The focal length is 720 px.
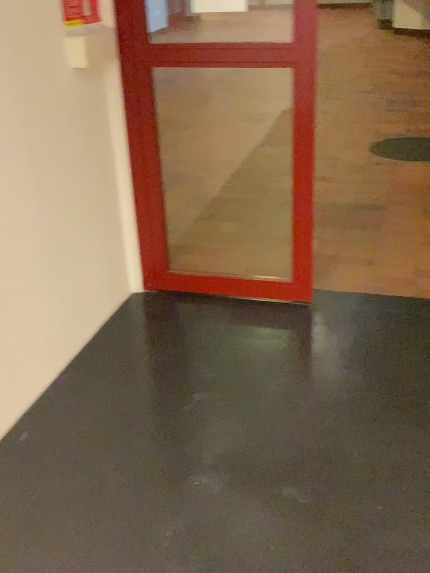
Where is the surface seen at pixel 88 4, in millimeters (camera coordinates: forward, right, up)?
(2658, -459, 1021)

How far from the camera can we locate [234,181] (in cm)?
493

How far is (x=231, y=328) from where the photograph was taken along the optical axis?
306cm

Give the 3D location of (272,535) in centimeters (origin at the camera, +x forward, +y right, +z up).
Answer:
(197, 16, -68)

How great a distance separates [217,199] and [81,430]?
2.44m

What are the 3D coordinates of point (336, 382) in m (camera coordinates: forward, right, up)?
(2.64, 0.45, -0.35)

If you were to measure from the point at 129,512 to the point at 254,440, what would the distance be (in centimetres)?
49

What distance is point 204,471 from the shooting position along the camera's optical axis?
224 centimetres

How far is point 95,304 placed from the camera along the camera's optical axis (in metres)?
3.08

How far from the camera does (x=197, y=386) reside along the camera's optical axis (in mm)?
2670

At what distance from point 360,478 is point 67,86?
170 centimetres

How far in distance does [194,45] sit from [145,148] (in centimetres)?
55

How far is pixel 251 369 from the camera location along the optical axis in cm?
276

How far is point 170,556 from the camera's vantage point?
192 cm

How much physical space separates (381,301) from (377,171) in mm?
1944

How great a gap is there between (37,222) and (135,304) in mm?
853

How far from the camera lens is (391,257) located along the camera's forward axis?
3624 mm

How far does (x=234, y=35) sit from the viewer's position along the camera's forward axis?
9.11ft
